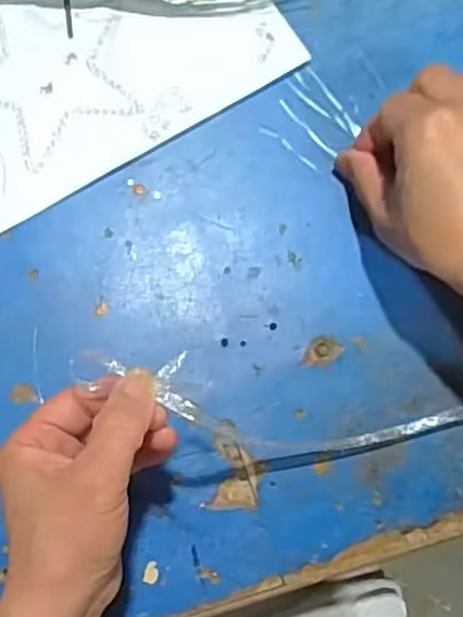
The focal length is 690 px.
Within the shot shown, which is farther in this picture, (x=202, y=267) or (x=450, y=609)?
(x=450, y=609)

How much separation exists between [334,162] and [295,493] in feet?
0.663

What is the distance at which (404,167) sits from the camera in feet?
1.257

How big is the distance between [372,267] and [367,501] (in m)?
0.141

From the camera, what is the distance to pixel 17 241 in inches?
16.90

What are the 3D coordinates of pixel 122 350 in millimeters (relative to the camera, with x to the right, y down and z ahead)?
(-68, 26, 420)

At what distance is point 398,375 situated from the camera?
1.413 ft

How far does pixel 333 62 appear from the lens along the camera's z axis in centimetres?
47.5

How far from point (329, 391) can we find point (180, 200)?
15.0 cm

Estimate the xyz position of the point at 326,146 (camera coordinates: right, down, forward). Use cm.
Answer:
(5.4, -9.5, 45.7)

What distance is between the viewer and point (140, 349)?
42.1 cm

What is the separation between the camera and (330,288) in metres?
0.439

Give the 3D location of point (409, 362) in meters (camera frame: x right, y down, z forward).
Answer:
(0.104, 0.035, 0.433)

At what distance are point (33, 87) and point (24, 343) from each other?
16.7 cm

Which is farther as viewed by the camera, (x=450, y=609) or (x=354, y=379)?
(x=450, y=609)

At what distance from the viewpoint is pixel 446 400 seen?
1.399 feet

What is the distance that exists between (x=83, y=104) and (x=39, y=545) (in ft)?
0.954

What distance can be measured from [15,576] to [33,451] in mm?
59

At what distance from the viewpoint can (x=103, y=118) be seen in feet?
1.494

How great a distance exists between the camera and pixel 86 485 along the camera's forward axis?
0.936ft
